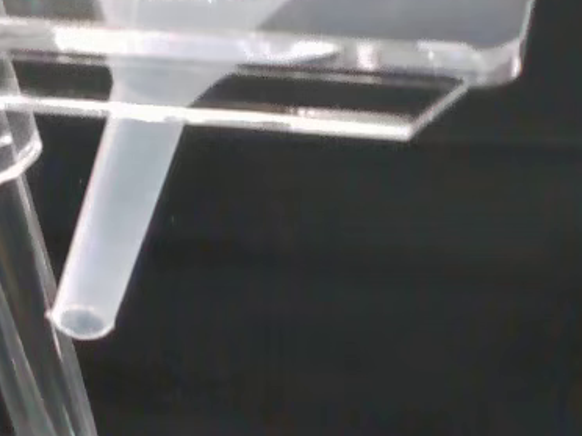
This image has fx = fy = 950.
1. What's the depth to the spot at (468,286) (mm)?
361
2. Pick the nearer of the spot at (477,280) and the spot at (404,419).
spot at (404,419)
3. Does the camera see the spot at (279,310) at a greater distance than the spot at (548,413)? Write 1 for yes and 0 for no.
1
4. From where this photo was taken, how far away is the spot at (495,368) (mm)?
325
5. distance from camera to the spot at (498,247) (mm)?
379
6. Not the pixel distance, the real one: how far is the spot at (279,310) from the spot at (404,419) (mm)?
71
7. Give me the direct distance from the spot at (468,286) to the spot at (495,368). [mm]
44
